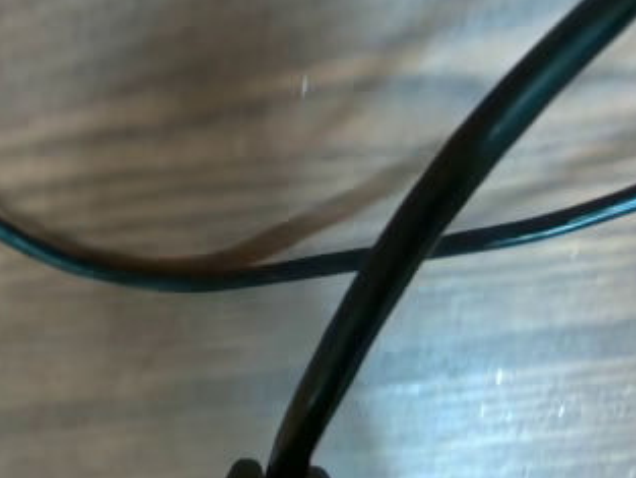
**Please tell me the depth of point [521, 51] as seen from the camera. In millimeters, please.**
The depth is 143 mm.

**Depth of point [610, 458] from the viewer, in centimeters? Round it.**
It's roughly 18 cm from the lens.

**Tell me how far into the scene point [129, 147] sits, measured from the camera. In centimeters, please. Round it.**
15 cm.

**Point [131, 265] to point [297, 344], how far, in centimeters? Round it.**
About 5 cm.

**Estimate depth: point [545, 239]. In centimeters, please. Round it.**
I'd estimate 16 cm.

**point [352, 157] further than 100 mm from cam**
Yes

